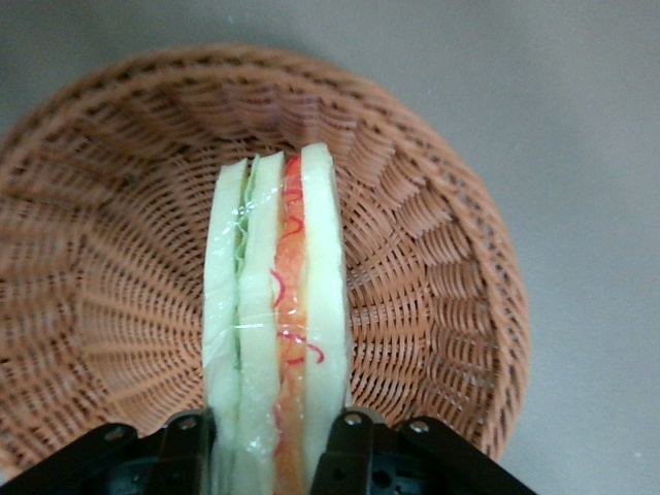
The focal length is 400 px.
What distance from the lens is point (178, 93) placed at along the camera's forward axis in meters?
0.182

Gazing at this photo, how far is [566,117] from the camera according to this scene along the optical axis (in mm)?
224

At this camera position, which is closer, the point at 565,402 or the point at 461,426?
the point at 461,426

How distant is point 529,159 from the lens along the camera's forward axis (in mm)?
229

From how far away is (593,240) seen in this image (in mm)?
236

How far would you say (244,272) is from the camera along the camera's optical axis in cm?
13.0

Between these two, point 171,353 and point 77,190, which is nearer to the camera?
point 77,190

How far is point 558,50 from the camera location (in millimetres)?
218

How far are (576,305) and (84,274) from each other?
30.0 cm

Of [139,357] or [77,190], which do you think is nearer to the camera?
[77,190]

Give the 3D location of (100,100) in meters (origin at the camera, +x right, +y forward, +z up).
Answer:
(-0.103, 0.176, 0.068)

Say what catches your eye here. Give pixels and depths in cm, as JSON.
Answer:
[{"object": "basket", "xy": [433, 268], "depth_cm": 22.1}, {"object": "sandwich", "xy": [273, 330], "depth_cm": 12.1}]

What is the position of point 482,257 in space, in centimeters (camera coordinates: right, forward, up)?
(6.7, 18.0, -0.2)

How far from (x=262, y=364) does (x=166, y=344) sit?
0.501 ft

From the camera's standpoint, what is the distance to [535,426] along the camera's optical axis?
0.853ft

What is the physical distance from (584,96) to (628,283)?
114 millimetres

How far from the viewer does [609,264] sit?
0.239m

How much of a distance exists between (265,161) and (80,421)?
0.209 metres
